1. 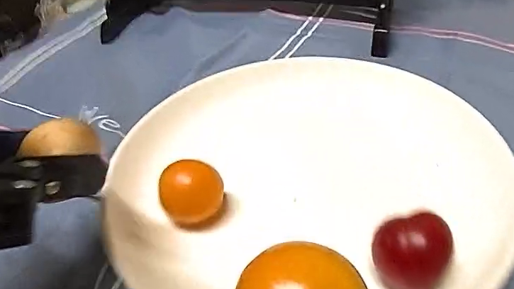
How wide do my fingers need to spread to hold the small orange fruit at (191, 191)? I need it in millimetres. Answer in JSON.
{"estimate_mm": 37}
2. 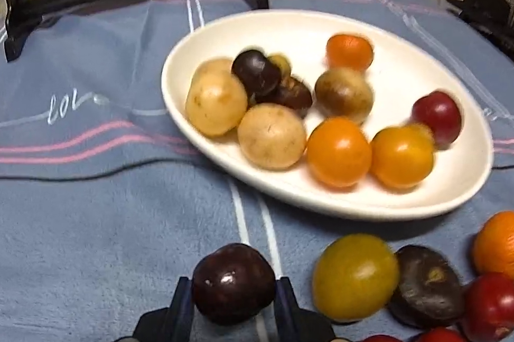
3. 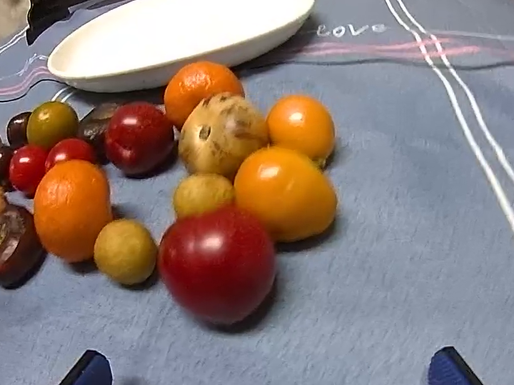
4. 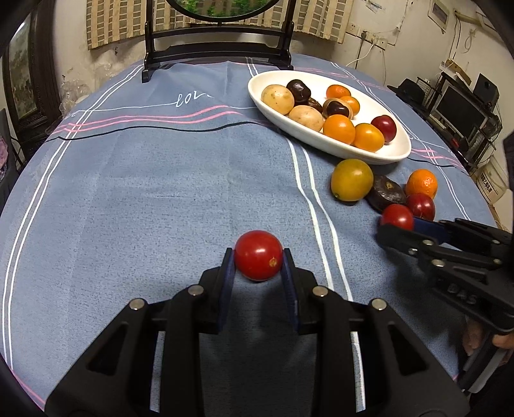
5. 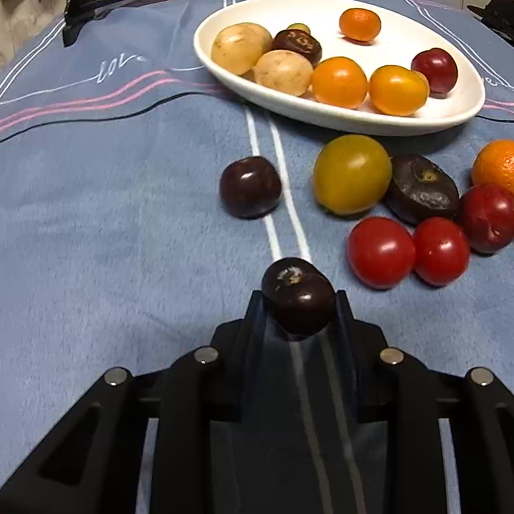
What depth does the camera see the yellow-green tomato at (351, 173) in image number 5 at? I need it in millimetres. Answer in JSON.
{"estimate_mm": 139}
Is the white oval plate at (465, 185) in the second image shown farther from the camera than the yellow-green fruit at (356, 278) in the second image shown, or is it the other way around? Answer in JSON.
{"estimate": "white oval plate"}
